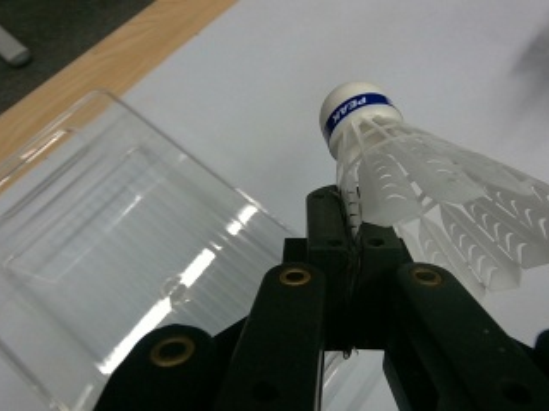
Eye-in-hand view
[request] What's the depth of point (259, 256) in this frame? I need it in metres. Reply in plain English.
[reply] 0.309 m from the camera.
[request] Is point (108, 31) more remote from the camera than point (217, 108)? Write 1 for yes and 0 for no.
[reply] 1
[request] Please report the distance between the lens and point (234, 38). I need it in metres. Reply in plain English.
[reply] Estimated at 0.404 m.
